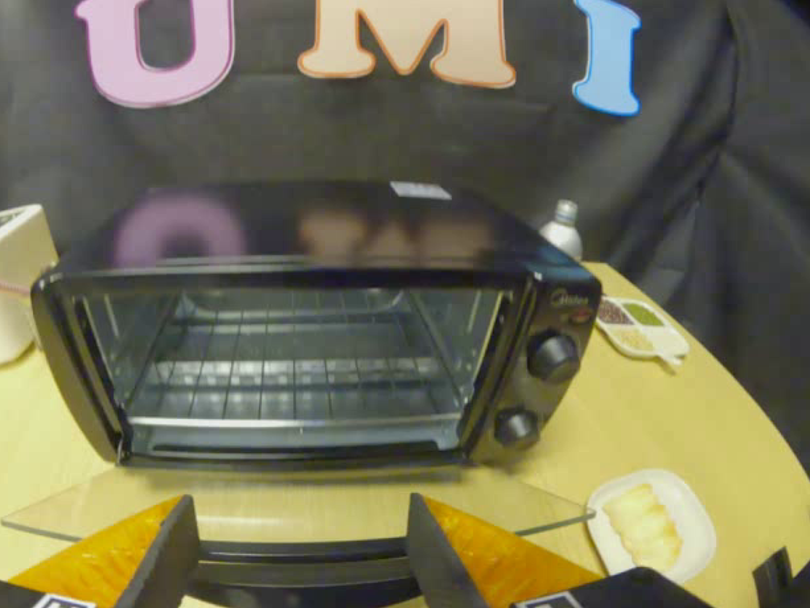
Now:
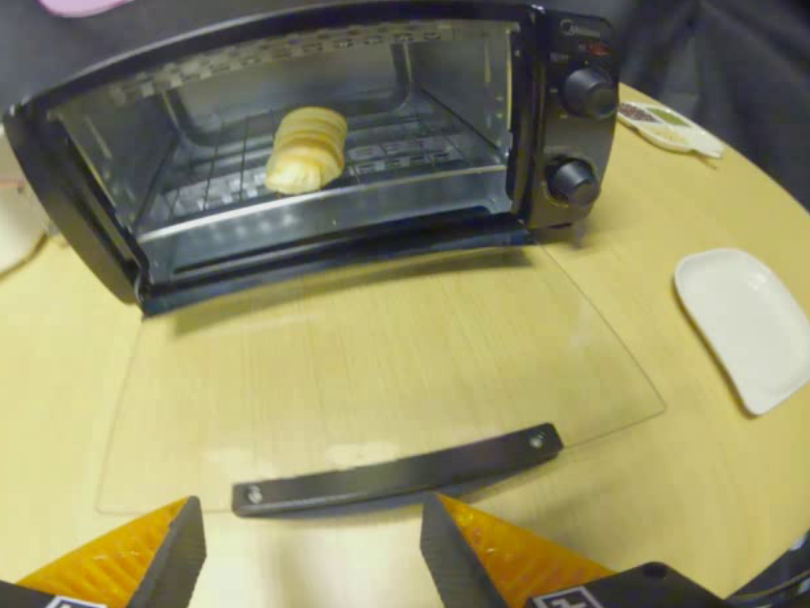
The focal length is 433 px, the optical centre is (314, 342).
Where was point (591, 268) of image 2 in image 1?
[516, 491]
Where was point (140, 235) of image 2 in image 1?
[131, 416]
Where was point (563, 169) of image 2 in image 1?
[511, 421]
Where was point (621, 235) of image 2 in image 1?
[554, 459]
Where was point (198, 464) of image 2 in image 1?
hidden
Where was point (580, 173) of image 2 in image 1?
[525, 426]
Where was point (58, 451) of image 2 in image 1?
[19, 563]
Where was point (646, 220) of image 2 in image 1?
[585, 439]
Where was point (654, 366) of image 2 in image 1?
hidden
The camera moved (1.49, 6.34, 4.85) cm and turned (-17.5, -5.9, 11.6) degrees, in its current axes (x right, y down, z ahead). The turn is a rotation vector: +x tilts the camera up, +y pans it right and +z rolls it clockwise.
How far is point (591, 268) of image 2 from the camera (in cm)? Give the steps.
Match in image 1: (516, 491)
Lens distortion: too large to triangulate
Depth ≈ 24.6 cm
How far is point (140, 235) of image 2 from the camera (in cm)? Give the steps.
Match in image 1: (131, 416)
Lens distortion: too large to triangulate
Depth ≈ 24.2 cm
